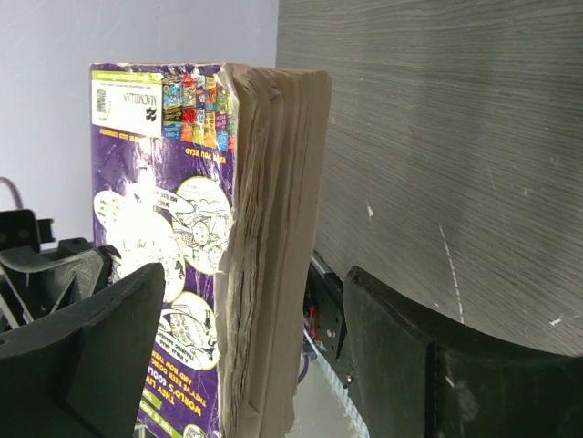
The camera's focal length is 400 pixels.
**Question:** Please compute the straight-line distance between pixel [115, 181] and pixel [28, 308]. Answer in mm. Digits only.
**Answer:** 130

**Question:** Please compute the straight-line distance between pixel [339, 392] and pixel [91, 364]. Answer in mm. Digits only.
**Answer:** 445

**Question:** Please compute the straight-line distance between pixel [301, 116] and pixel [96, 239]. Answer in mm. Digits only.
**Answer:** 154

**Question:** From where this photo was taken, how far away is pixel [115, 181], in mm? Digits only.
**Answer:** 200

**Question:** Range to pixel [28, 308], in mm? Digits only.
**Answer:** 253

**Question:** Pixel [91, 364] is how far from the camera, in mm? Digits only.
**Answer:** 81

